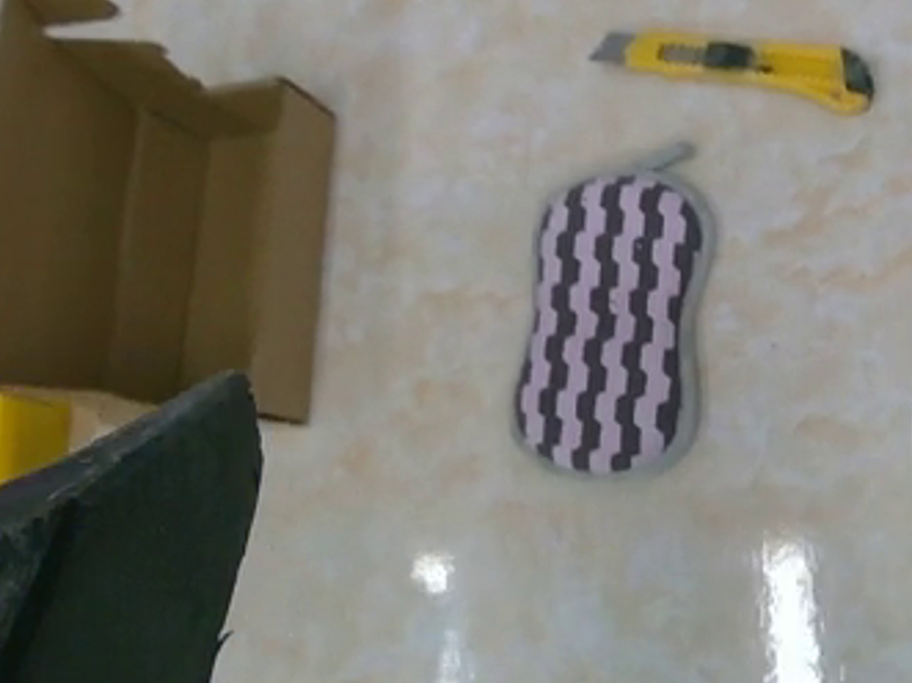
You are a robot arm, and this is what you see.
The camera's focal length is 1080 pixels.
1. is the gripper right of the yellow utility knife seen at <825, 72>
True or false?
False
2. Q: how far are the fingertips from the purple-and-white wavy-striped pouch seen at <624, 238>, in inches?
approx 14.7 in
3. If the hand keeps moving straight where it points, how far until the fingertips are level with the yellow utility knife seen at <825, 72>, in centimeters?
Something like 31.9 cm.
